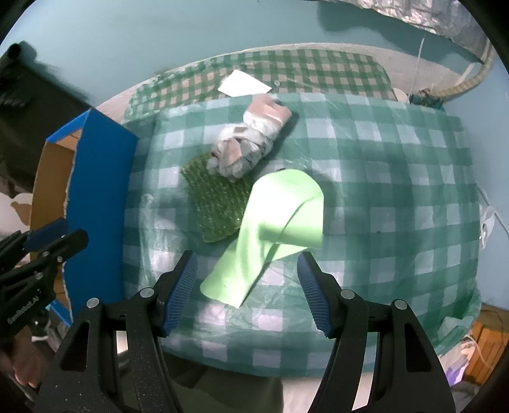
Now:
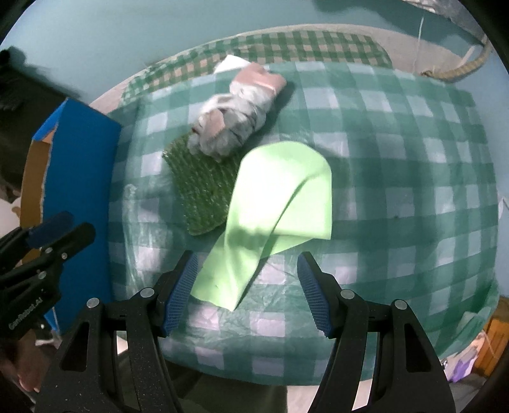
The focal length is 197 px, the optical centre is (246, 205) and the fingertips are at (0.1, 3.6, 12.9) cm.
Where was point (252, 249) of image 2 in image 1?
[258, 255]
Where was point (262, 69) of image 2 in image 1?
[271, 100]
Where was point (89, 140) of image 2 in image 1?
[109, 150]
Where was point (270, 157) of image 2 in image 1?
[276, 182]
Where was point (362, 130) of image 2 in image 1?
[353, 158]
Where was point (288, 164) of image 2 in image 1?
[289, 188]
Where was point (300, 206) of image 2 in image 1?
[298, 221]
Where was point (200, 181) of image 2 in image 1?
[215, 197]
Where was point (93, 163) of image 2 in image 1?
[112, 172]
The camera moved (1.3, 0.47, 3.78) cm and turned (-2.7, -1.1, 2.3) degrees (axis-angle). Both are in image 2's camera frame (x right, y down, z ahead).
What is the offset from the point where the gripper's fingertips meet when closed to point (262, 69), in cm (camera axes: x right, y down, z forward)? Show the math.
Same point in image 1: (271, 100)
Lens distortion: too large to triangulate
Depth ~ 16.9 cm
Right of the camera ~ 1.7 cm
Down from the camera ~ -14.3 cm
Offset = (right, down, depth) - fingertips = (1.7, -14.3, 16.9) - (0.1, 3.6, 12.9) = (1.6, -17.9, 4.0) cm
Between the fingers? no
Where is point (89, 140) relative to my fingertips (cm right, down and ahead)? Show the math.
Same point in image 1: (109, 150)
Lens distortion: too large to triangulate
Depth ~ 19.3 cm
Right of the camera ~ -21.4 cm
Down from the camera ~ -8.9 cm
Offset = (right, down, depth) - fingertips = (-21.4, -8.9, 19.3) - (0.1, 3.6, 12.9) = (-21.5, -12.5, 6.4) cm
Between the fingers? no
